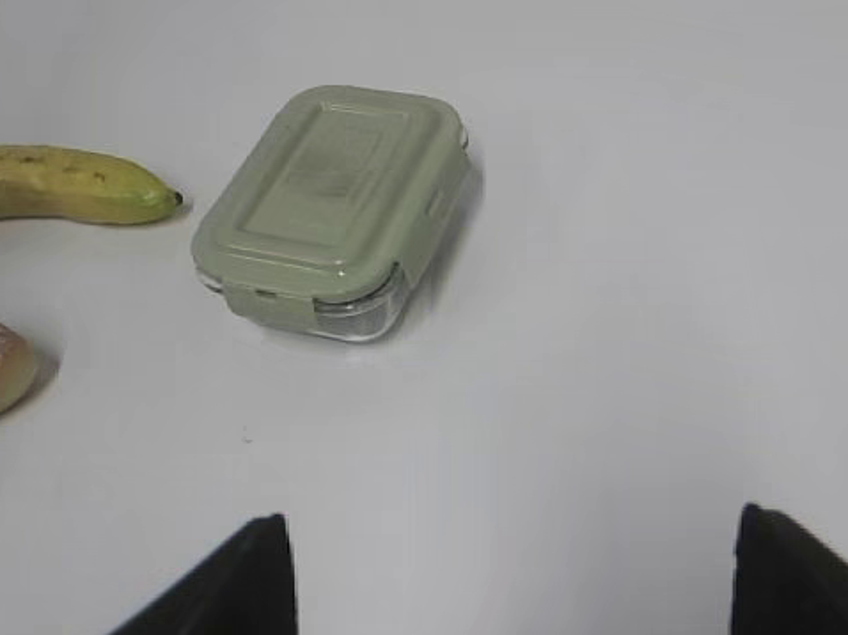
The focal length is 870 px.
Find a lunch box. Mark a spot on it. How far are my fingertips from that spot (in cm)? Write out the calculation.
Where the fingertips would meet: pixel (512, 576), depth ≈ 12.1 cm
Lunch box: pixel (330, 211), depth ≈ 40.5 cm
Ahead = object depth - fingertip depth = 40.5 - 12.1 = 28.4 cm
Right of the fingertips ≈ -8.7 cm
Down from the fingertips ≈ -11.0 cm
Straight-line distance = sqrt(ahead^2 + right^2 + down^2) = sqrt(28.4^2 + (-8.7)^2 + (-11.0)^2) = 31.7 cm
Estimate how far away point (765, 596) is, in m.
0.106
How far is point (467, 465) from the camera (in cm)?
39.1
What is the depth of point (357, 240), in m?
0.393
